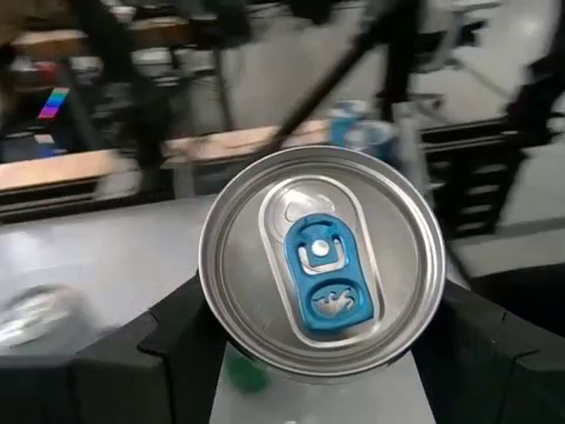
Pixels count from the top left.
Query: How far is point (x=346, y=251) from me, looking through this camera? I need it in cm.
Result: 8.5 cm
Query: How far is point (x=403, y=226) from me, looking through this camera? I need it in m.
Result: 0.087 m
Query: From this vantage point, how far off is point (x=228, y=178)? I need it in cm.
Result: 58.4 cm
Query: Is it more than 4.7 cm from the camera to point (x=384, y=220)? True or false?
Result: true
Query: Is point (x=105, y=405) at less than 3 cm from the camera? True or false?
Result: false
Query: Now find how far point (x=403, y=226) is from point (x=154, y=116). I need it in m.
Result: 0.488 m
